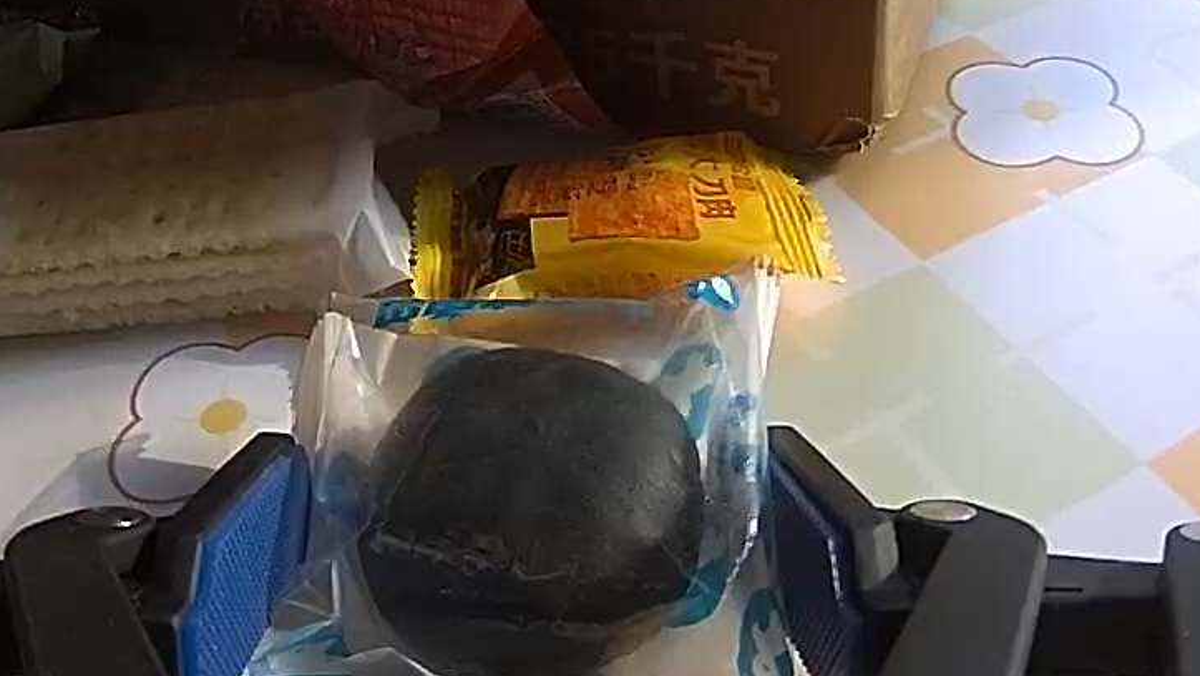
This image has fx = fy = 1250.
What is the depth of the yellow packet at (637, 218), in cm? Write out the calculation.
Physical size ~ 7.0 cm
Edge pixels: (416, 239), (817, 202)
Size in pixels = sqrt((817 - 416)**2 + (239 - 202)**2) = 403 px
Distance = focal length * physical size / size in pixels = 1250 * 7.0 / 403 = 21.7 cm
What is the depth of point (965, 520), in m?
0.093
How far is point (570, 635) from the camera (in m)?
0.107
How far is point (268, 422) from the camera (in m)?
0.197
